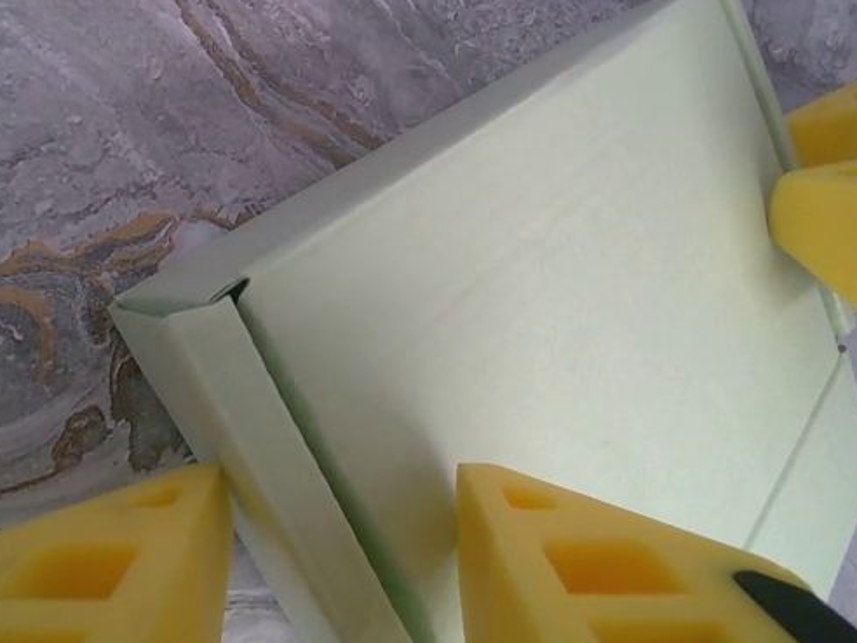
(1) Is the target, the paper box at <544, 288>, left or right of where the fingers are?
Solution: Right.
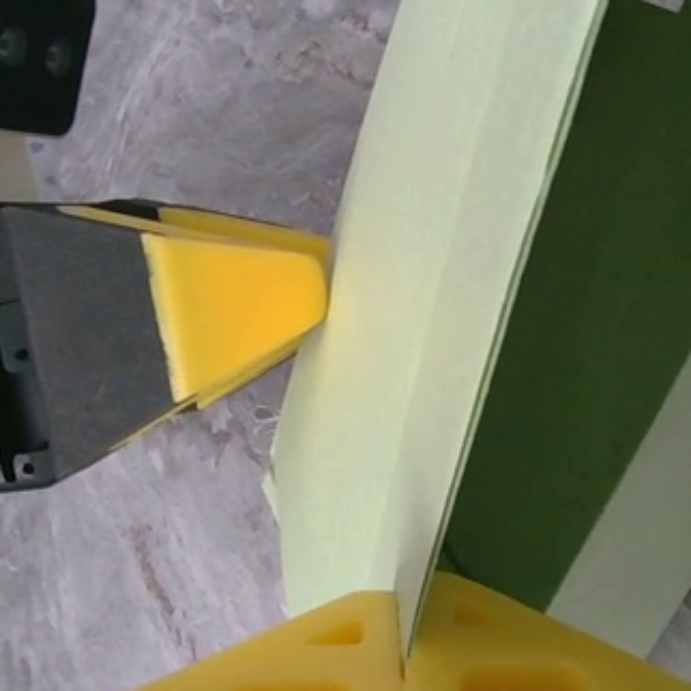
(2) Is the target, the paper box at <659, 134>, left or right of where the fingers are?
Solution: Right.
